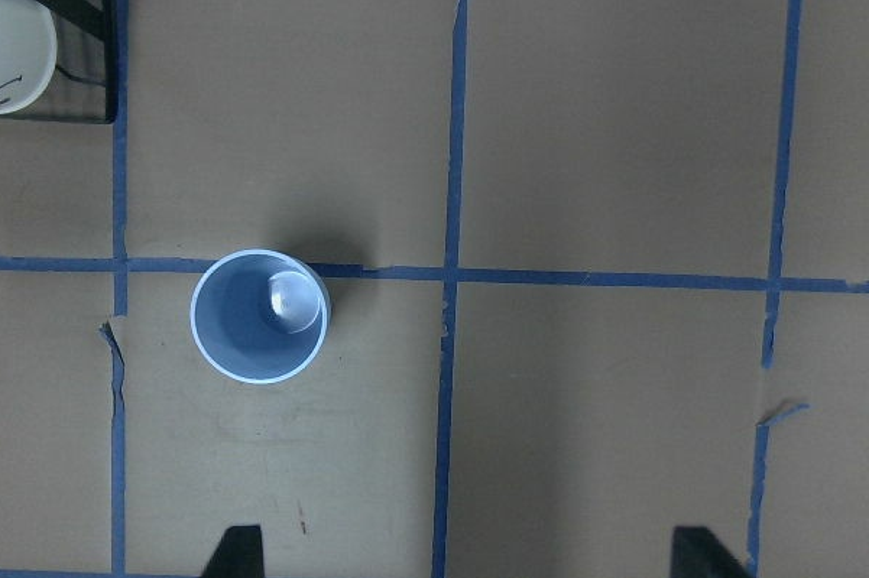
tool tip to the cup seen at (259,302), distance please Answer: ~0.354 meters
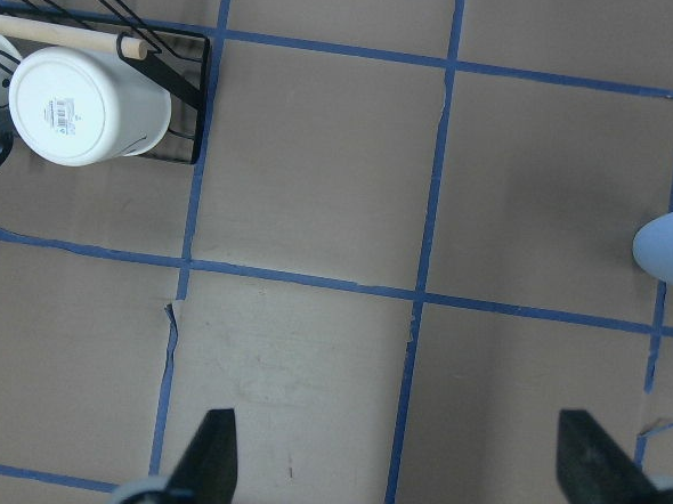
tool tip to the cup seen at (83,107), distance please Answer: ~0.335 meters
